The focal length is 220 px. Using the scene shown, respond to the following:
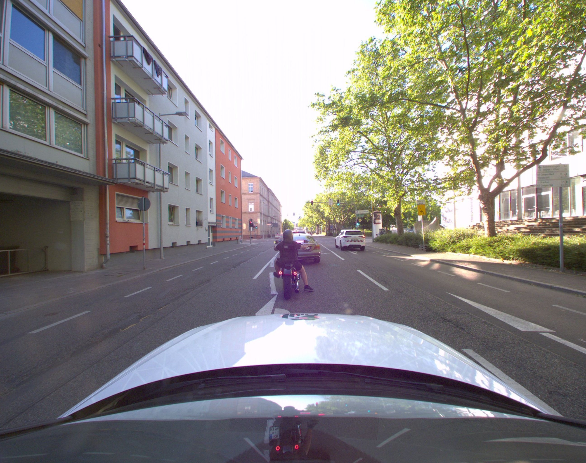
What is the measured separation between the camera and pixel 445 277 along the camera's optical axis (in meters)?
7.10

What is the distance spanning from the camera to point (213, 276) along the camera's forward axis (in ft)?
26.6

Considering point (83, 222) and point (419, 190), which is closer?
point (83, 222)

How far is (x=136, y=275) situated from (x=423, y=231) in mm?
16676

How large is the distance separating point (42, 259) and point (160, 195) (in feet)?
18.8

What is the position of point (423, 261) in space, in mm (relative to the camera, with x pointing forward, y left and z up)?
(11092, -6392, -1535)

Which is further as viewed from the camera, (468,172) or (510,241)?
(468,172)

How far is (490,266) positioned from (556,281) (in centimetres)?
254

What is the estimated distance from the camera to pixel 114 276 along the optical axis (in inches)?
325

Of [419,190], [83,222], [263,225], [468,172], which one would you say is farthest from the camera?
[263,225]

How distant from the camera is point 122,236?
10491 mm

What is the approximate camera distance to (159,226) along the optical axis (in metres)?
13.2

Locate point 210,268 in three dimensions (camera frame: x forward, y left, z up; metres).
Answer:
(9.87, 3.89, -1.71)

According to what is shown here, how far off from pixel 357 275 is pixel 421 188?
1680cm

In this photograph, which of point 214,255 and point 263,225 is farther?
point 263,225

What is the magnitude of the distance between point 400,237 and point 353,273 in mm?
13552

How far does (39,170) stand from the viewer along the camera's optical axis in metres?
6.95

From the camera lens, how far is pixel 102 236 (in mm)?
9505

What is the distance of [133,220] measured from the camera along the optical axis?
11.7m

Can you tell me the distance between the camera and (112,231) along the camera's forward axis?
32.7 ft

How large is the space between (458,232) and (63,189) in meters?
19.5

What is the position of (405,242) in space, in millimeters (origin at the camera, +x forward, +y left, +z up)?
(18246, -9057, -1002)

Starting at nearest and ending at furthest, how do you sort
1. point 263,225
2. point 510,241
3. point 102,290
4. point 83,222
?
point 102,290
point 83,222
point 510,241
point 263,225
